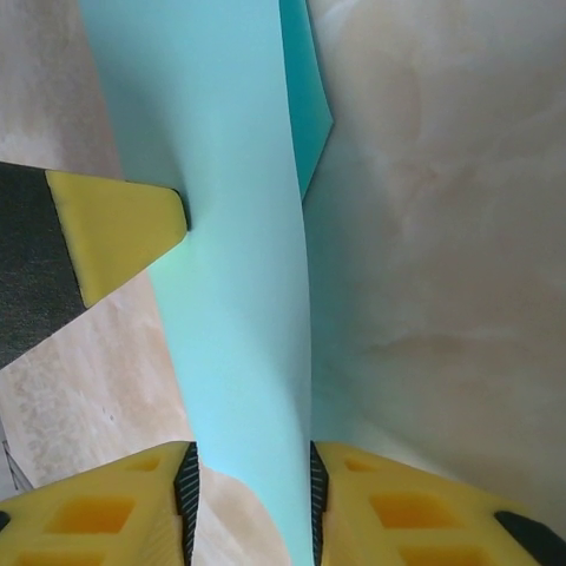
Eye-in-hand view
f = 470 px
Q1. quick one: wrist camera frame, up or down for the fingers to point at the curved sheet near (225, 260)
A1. Up

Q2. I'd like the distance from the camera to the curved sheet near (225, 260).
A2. 12.9 cm

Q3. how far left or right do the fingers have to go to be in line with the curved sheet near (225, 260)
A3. Left 0.7 cm

